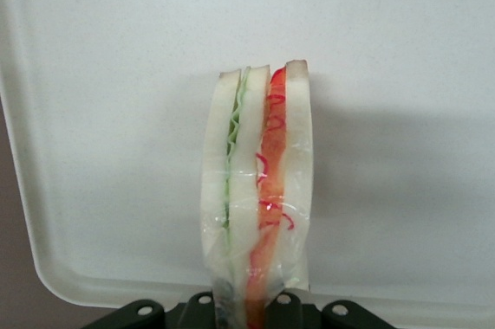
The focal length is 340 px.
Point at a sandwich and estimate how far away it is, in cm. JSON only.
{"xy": [256, 204], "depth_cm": 13.5}
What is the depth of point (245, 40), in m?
0.204
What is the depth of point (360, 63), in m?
0.207
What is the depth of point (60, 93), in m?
0.217
